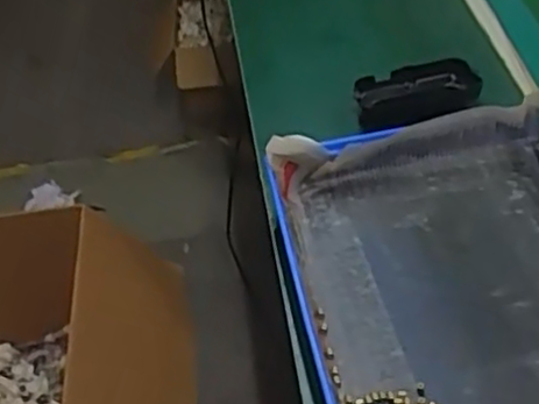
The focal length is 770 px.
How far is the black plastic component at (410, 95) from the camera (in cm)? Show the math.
Opposite edges: (356, 110), (481, 80)
Actual span ~ 11.5 cm
Span in the image = sqrt((481 - 356)**2 + (110 - 80)**2) = 129 px
Distance = focal length * actual span / span in the image = 770 * 11.5 / 129 = 68.6 cm
